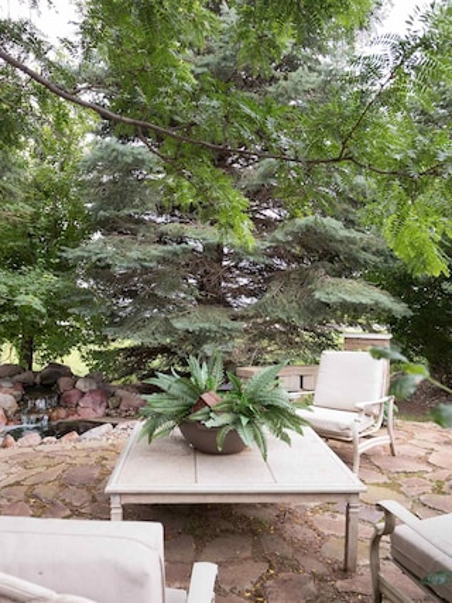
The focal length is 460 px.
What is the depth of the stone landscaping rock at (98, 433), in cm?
472.3
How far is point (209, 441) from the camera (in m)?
2.50
